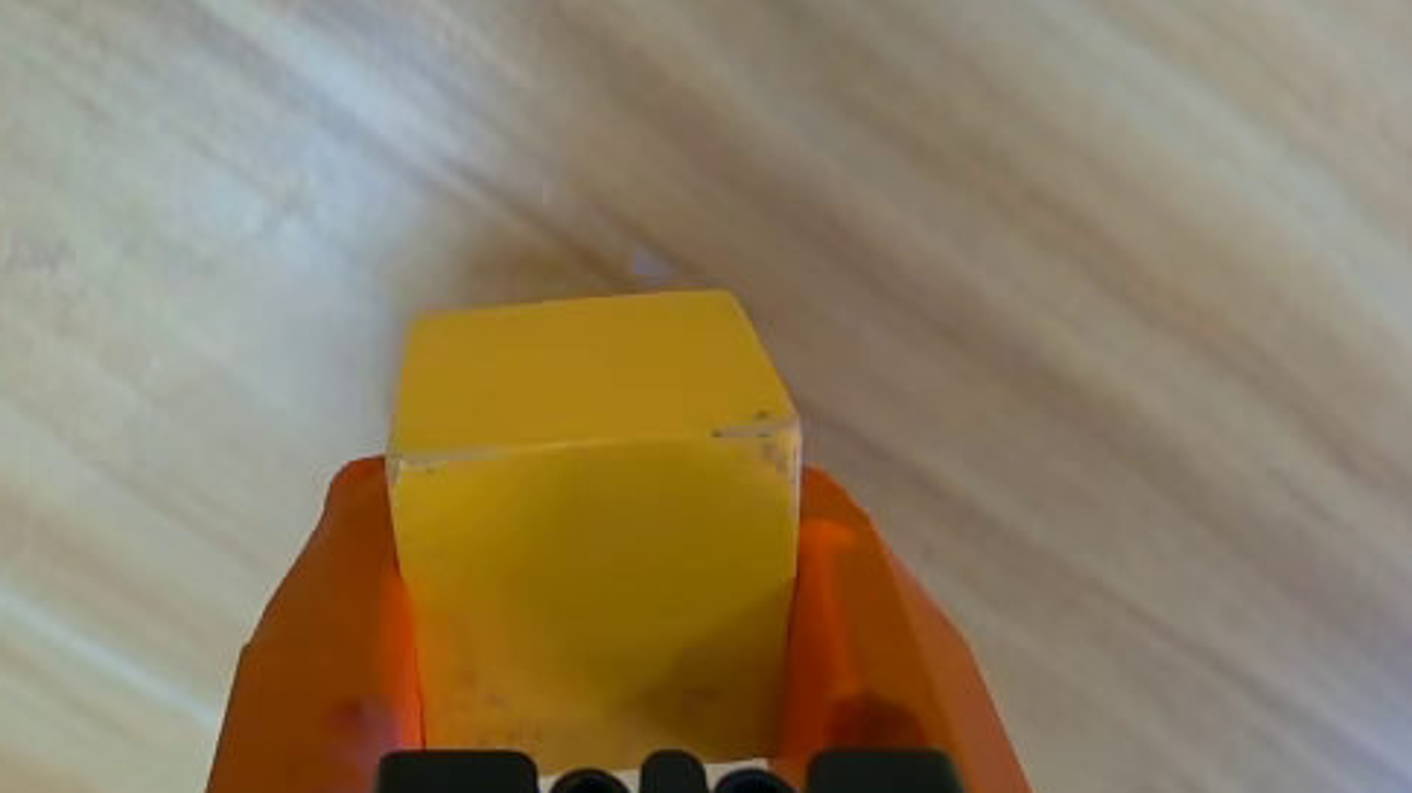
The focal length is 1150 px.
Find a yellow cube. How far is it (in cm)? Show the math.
Position in the image: (596, 450)
Endpoints: (398, 547), (796, 518)
Apparent size = sqrt((796 - 398)^2 + (547 - 518)^2) = 399 px
Real size ≈ 4.0 cm
Distance from the camera = focal length * real size / apparent size = 1150 * 4.0 / 399 = 11.5 cm
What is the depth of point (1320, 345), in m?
0.166
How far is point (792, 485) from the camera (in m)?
0.113
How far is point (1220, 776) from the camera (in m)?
0.195
